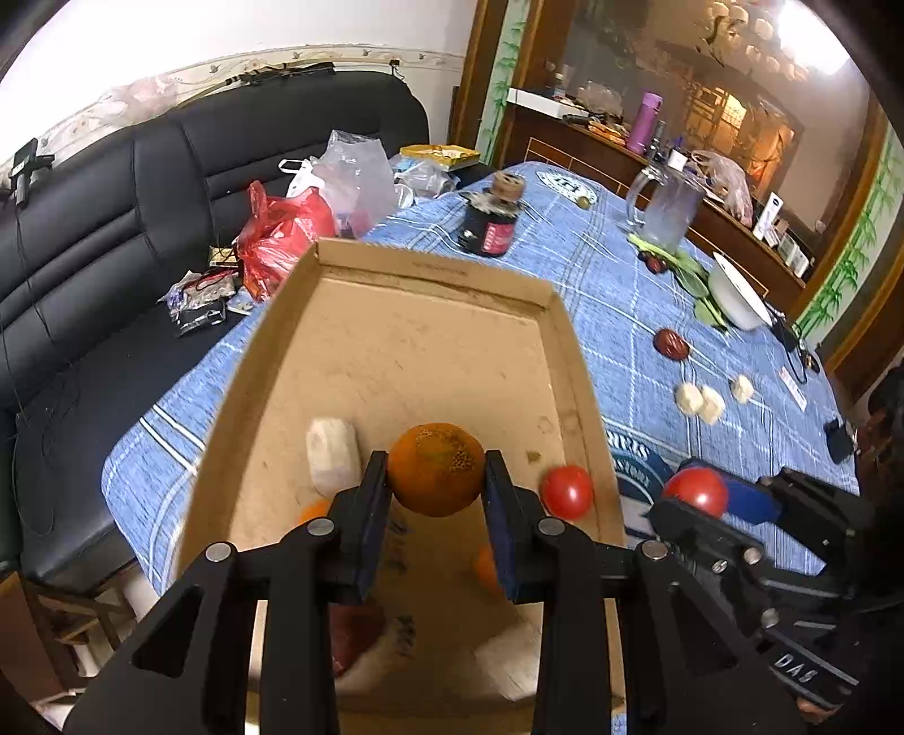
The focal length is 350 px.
[request] What's the camera depth reading for the brown cardboard box in cm?
[reply] 24.4
[request] In the real world, how wide is the orange at column 434, row 465 in cm?
[reply] 3.0
[request] What distance is the red tomato at column 566, row 491 from the camera at in cm?
[reply] 17.2
[request] Estimate the real-world distance between the red tomato at column 566, row 491 and the orange at column 434, row 465. Report lengths in cm.
[reply] 10.7
[request] How much distance separates the camera from the orange at column 434, row 465 in cm?
[reply] 10.1
